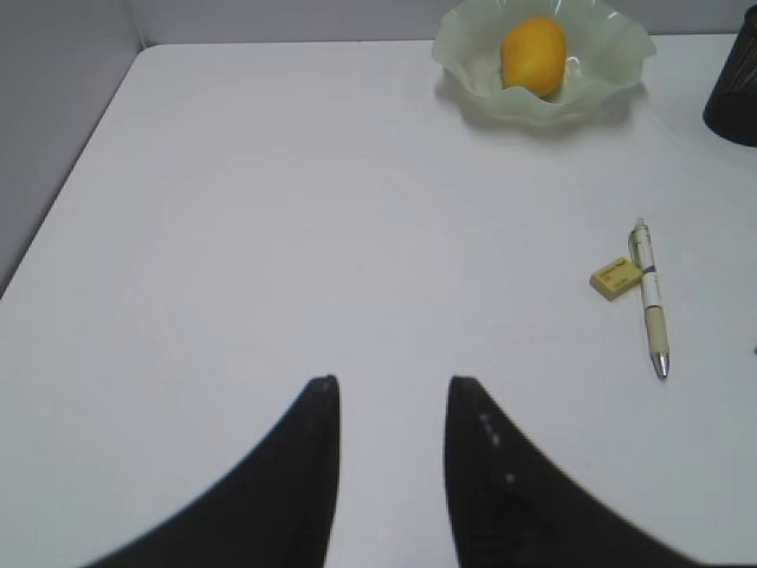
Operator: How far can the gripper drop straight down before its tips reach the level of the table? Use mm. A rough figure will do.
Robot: 234
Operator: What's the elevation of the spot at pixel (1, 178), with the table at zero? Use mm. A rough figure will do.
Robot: 54
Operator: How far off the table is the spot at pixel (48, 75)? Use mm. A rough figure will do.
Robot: 76
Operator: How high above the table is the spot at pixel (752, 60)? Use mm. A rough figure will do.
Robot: 76
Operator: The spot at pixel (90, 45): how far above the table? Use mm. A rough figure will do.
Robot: 59
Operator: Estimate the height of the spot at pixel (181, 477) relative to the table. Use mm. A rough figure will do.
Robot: 0
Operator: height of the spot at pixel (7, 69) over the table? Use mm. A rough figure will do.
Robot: 108
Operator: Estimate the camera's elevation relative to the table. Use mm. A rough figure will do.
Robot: 346
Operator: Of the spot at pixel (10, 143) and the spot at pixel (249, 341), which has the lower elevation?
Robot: spot at pixel (249, 341)
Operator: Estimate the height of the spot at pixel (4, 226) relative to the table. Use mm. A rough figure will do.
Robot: 28
